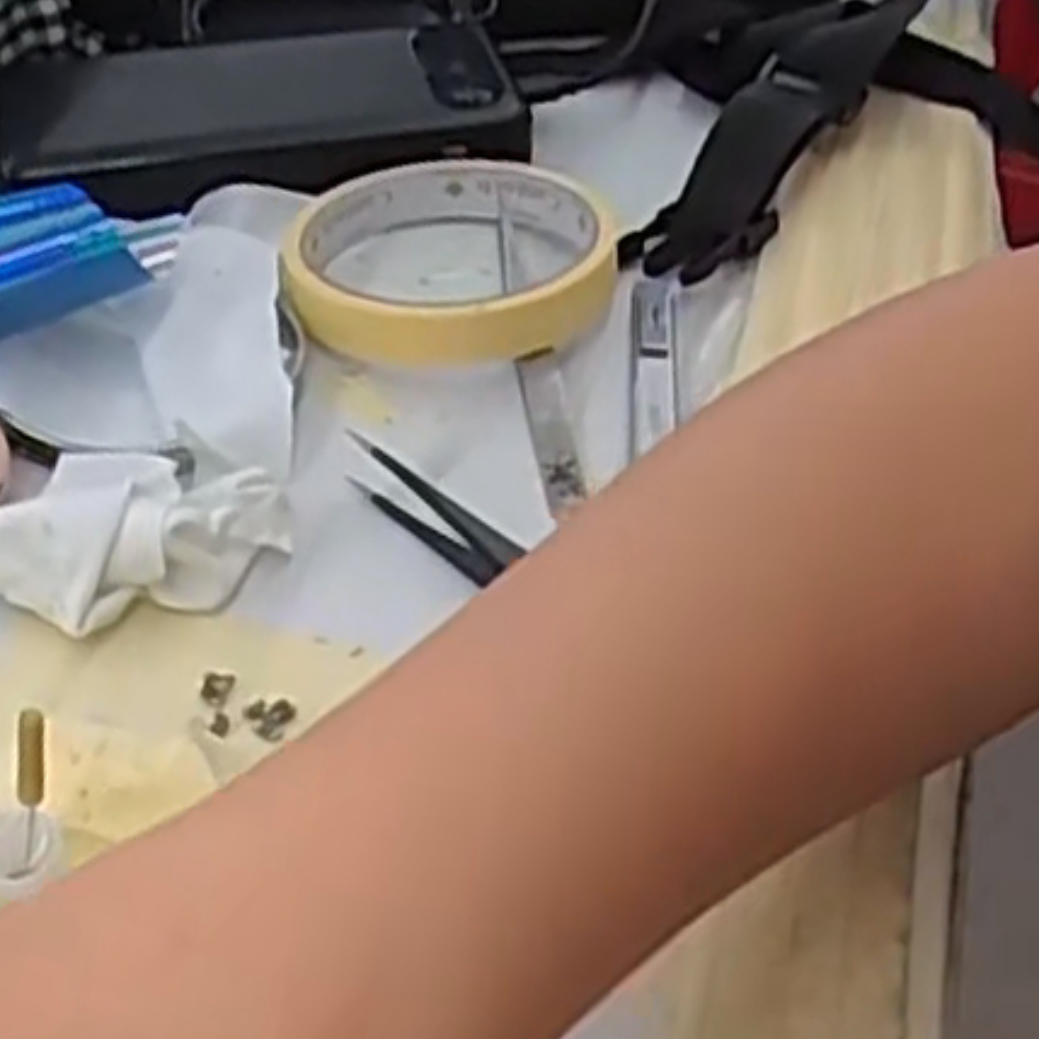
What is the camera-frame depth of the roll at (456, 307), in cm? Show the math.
Edge pixels: (280, 264), (617, 264)
Actual span across the line of sight: about 9.1 cm
Apparent span = 617 - 280 = 337 px
Focal length: about 1660 px
Distance from the camera = focal length * actual span / apparent span = 1660 * 9.1 / 337 = 44.8 cm
